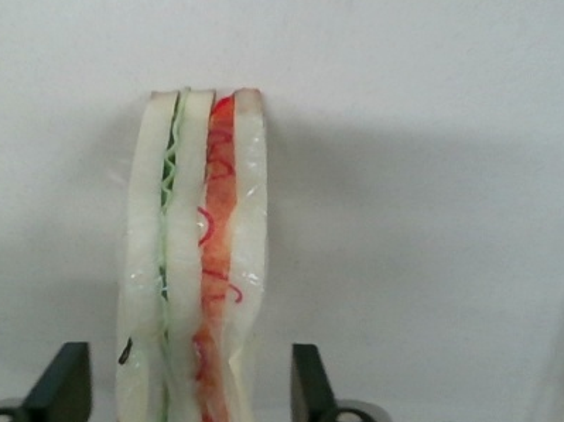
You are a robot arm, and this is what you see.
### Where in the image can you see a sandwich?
(198, 294)

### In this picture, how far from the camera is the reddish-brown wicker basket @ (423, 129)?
I don't see the reddish-brown wicker basket anywhere in the frame.

